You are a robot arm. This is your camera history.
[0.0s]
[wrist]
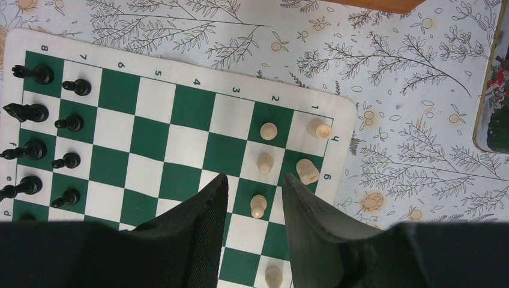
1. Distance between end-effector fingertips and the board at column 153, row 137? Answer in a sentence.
The Euclidean distance from the gripper fingertips to the board at column 153, row 137 is 14 centimeters.
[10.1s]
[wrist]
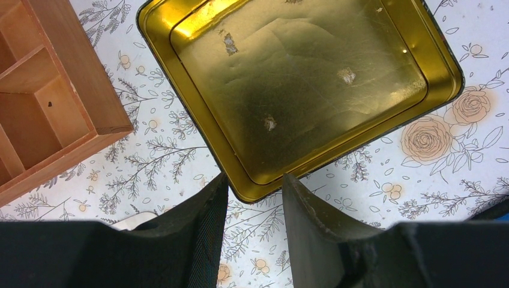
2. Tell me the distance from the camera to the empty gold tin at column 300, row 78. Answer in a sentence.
Along the camera's viewing axis, the empty gold tin at column 300, row 78 is 22 centimeters out.
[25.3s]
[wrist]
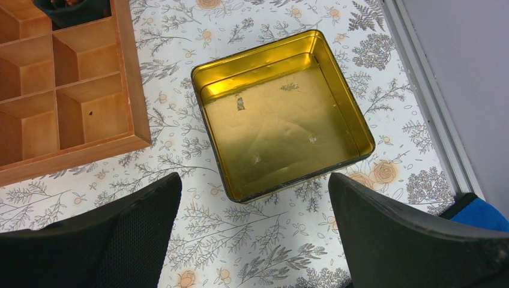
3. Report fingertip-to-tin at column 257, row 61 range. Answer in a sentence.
The tin at column 257, row 61 sits 23 centimeters from the gripper's fingertips.
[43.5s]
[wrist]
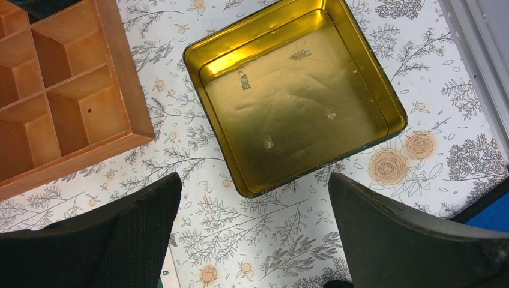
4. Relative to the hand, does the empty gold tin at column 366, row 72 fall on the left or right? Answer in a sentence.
In the photo, the empty gold tin at column 366, row 72 is found to the right of the gripper.
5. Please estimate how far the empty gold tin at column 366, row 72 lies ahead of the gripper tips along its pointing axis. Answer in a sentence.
Measured along the approach axis, the fingertips are short of the empty gold tin at column 366, row 72 by 15 centimeters.
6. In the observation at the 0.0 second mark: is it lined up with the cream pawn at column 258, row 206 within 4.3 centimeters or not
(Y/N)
N
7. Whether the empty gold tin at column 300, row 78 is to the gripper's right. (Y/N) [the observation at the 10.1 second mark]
Y
